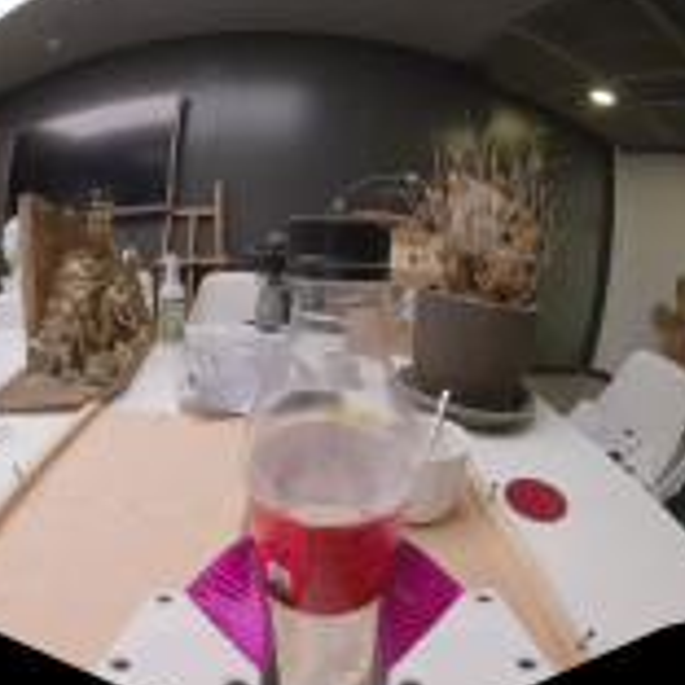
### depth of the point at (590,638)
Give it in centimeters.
The depth is 19.4 cm.

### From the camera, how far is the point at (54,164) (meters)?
I'd estimate 1.949 m.

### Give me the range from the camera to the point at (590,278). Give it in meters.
Roughly 3.271 m.

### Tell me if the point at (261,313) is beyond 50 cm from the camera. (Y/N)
Y

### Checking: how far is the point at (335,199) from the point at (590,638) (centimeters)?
The distance is about 263.4 cm.

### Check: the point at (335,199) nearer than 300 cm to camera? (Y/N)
Y

